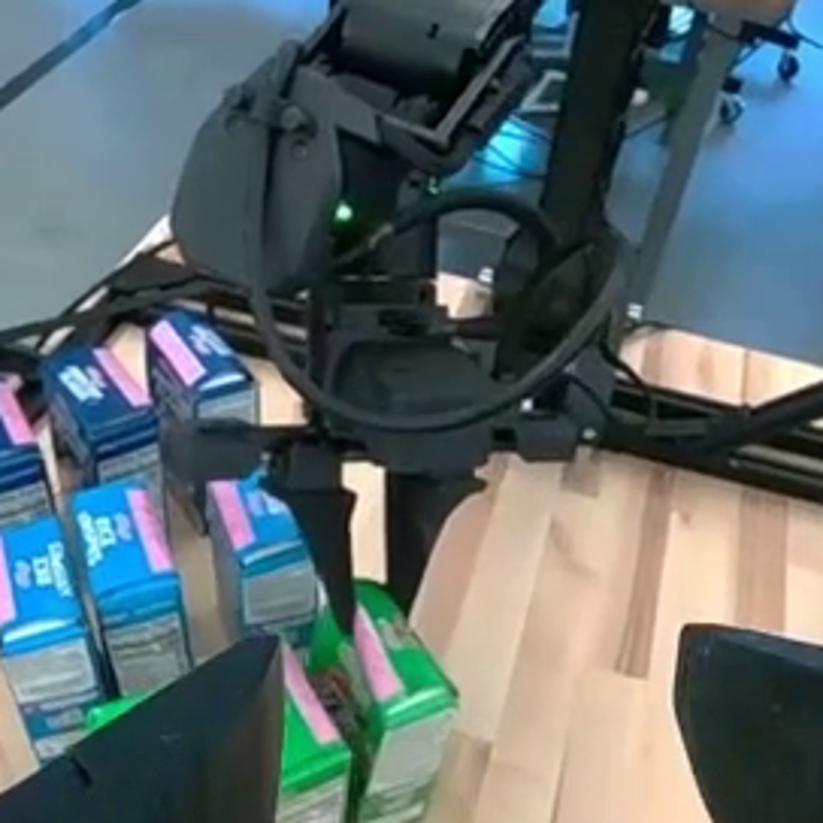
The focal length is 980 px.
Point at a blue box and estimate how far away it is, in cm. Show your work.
Position in the image: (92, 543)
Edge pixels: (93, 597), (178, 577)
Size in pixels = √((178 - 93)² + (597 - 577)²) = 87 px
Actual size ≈ 4.1 cm
Distance = focal length × actual size / size in pixels = 980 × 4.1 / 87 = 46.2 cm
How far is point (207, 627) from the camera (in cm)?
61.3
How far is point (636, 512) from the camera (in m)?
0.793
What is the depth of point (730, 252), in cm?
277.6
